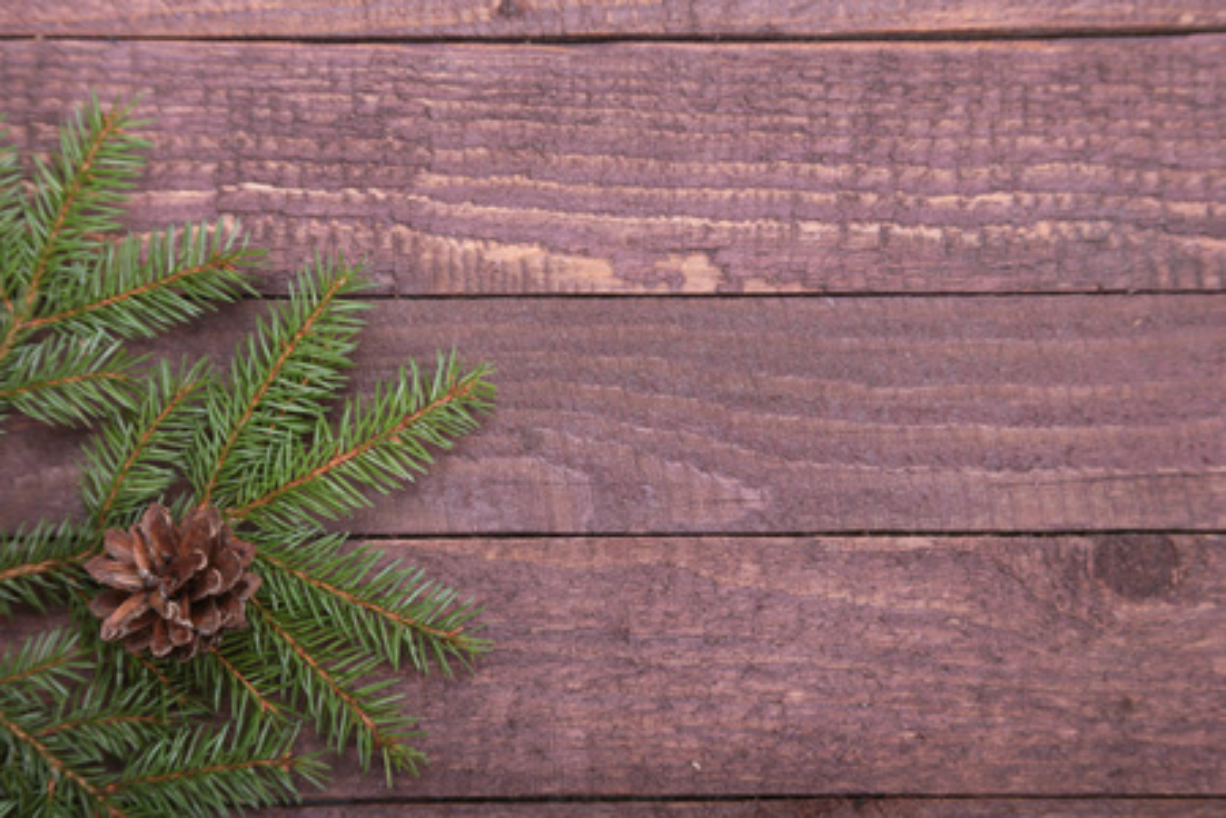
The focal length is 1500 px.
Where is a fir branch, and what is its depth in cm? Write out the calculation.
Pixel: (366, 448)
Edges: (232, 516), (489, 372)
Size in the image = √((489 − 232)² + (516 − 372)²) = 295 px
Actual size ≈ 10.2 cm
Depth = focal length × actual size / size in the image = 1500 × 10.2 / 295 = 51.9 cm
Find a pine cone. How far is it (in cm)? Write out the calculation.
Pixel: (173, 584)
Edges: (91, 606), (254, 554)
Size in the image = √((254 − 91)² + (606 − 554)²) = 171 px
Actual size ≈ 5.6 cm
Depth = focal length × actual size / size in the image = 1500 × 5.6 / 171 = 49.1 cm
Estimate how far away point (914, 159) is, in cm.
55.2
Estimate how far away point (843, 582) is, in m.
0.545
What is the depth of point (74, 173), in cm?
52.5
